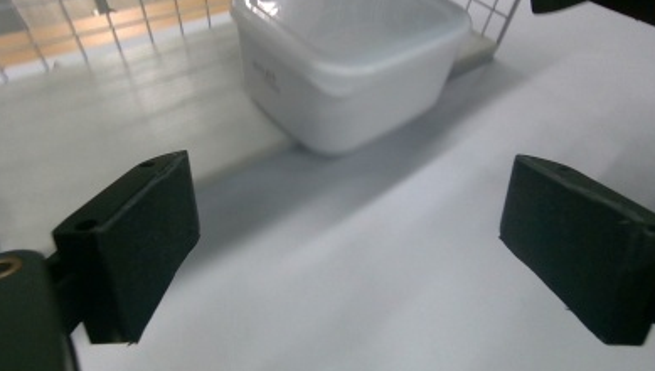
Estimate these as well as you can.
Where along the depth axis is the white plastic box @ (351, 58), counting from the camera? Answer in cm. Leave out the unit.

17.5

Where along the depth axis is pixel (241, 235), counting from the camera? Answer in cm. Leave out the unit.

20.2

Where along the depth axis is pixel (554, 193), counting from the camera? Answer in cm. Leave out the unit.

8.3

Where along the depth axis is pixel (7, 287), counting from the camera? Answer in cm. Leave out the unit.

5.6

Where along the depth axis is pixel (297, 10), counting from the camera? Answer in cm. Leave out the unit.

20.7

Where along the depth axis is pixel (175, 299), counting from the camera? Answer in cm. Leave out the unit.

17.6

